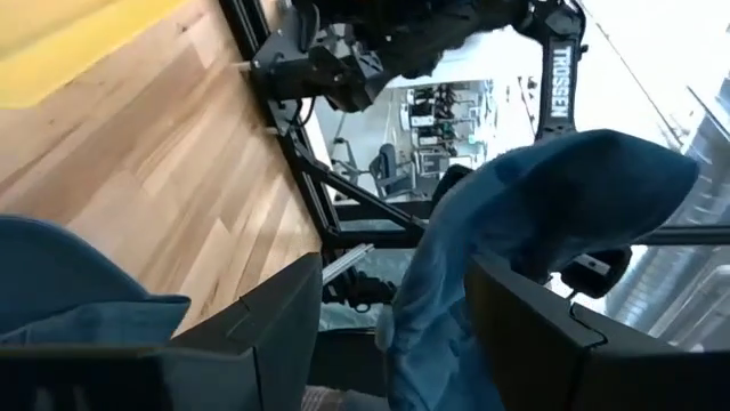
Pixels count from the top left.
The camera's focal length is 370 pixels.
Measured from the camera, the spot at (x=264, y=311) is 6.9 cm away.
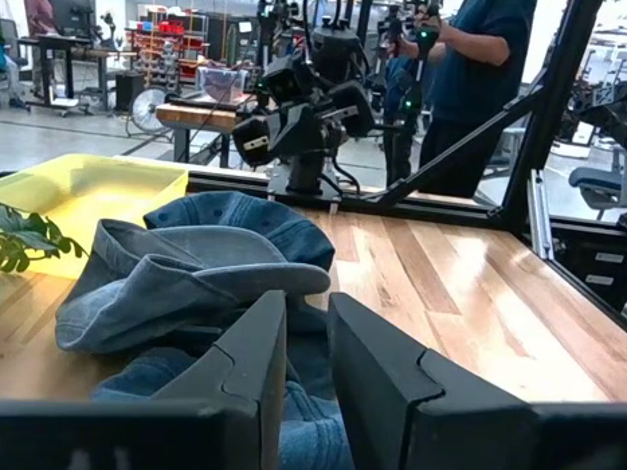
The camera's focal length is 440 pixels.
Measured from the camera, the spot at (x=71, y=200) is 62.4 cm away.
